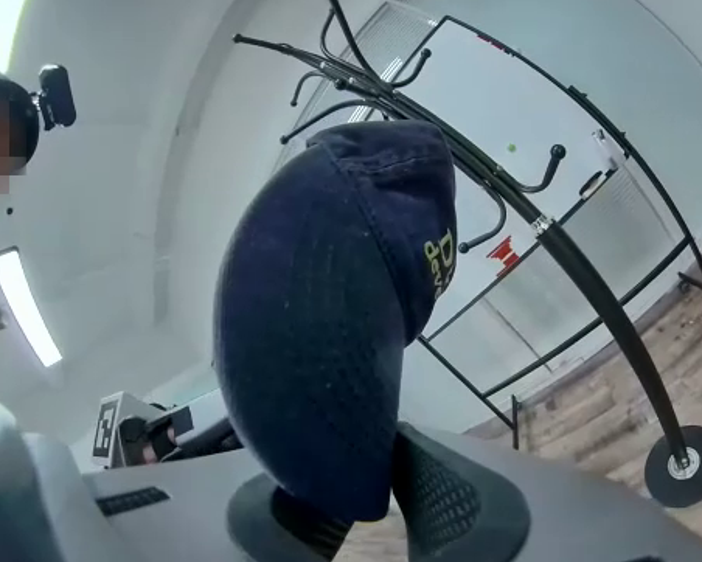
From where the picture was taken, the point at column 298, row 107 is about 137.8 cm away.
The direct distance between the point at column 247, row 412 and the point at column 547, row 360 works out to 115.4 cm.
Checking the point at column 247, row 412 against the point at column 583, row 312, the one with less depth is the point at column 247, row 412.
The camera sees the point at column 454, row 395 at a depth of 131.8 cm.
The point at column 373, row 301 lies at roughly 8.4 cm from the camera.
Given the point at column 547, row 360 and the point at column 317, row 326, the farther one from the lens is the point at column 547, row 360.
